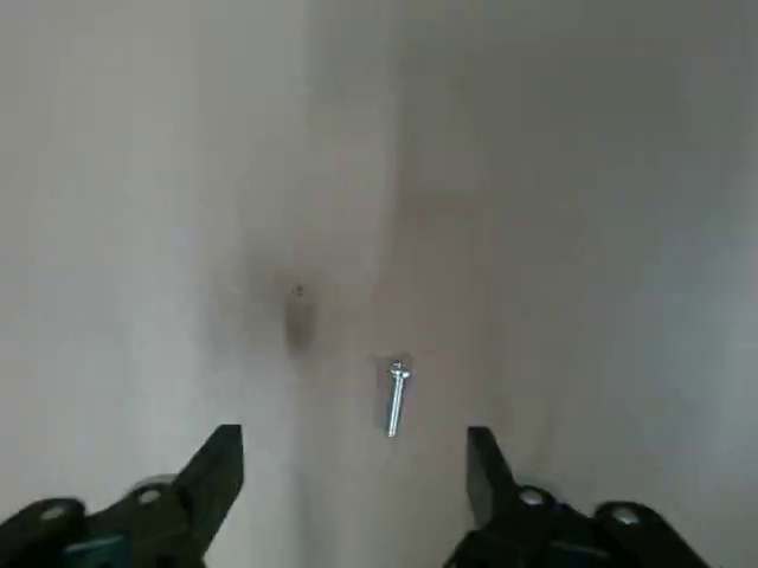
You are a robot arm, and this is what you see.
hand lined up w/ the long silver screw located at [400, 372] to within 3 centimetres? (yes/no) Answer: yes
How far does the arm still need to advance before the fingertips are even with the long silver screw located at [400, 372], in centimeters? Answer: 3.9 centimetres
